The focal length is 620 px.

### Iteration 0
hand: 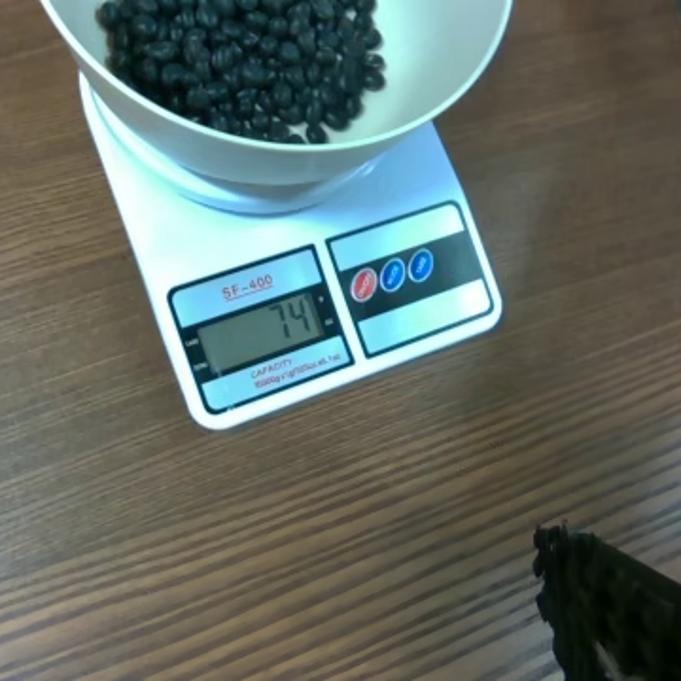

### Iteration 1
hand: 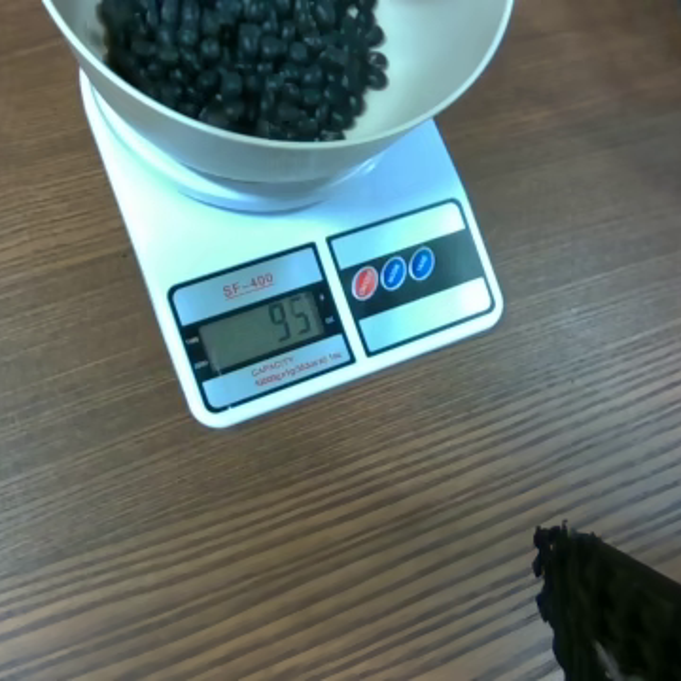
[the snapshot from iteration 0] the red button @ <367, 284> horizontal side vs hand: right
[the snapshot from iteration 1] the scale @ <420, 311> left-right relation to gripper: right
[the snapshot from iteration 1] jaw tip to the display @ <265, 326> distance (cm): 17.2
